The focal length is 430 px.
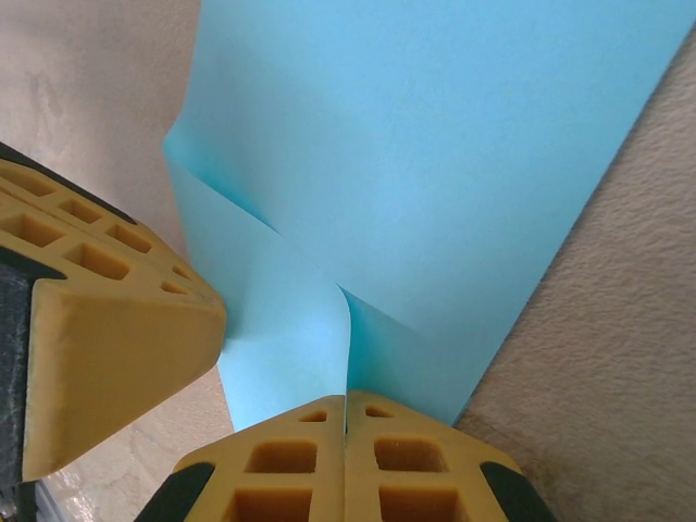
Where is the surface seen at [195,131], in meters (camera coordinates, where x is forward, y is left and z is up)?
(0.114, 0.040, 0.034)

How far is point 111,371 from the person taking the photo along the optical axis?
0.247 feet

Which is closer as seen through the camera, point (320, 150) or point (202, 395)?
point (320, 150)

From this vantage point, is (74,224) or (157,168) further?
(157,168)

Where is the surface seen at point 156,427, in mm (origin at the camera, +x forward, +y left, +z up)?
(162, 72, -64)

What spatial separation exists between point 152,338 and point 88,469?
196 mm

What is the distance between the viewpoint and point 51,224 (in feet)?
0.270

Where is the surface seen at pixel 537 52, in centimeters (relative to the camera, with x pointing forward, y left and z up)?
(6.1, -2.8, 3.0)

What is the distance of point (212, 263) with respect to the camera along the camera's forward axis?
118 mm

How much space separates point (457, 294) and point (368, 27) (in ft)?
0.166

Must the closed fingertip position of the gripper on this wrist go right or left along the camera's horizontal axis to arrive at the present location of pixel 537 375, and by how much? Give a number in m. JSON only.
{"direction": "right", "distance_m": 0.031}

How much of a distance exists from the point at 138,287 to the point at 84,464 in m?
0.203

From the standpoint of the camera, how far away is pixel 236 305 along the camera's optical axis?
0.114 meters

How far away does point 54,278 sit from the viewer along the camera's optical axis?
0.217 feet

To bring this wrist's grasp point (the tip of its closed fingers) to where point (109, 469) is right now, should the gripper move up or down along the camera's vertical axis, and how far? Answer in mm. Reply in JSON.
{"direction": "down", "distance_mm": 66}

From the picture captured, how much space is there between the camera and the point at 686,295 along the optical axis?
55 millimetres

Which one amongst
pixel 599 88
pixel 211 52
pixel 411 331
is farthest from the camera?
pixel 211 52

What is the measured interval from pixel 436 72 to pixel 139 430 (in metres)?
0.173

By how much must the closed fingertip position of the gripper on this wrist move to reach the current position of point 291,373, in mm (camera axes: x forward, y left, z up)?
(11, 14, 6)

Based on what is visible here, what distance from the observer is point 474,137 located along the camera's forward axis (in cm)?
6.9

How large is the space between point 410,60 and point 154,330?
0.067 meters

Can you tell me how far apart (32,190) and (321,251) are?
6.9cm

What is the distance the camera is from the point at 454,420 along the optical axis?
8.0 cm

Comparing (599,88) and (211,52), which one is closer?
(599,88)

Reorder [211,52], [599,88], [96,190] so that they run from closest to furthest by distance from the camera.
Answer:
1. [599,88]
2. [211,52]
3. [96,190]

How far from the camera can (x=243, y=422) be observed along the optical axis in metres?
0.122

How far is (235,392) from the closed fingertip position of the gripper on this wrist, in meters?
0.043
